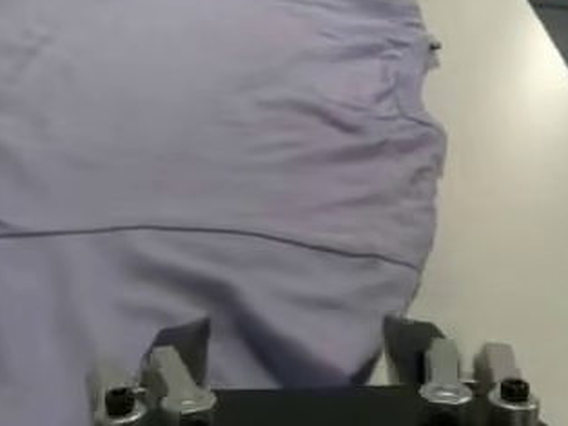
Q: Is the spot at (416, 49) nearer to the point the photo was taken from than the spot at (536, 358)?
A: No.
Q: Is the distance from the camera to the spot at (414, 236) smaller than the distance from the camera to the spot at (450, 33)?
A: Yes.
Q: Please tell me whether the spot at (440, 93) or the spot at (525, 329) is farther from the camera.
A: The spot at (440, 93).
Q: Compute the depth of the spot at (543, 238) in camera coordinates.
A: ~0.243 m.
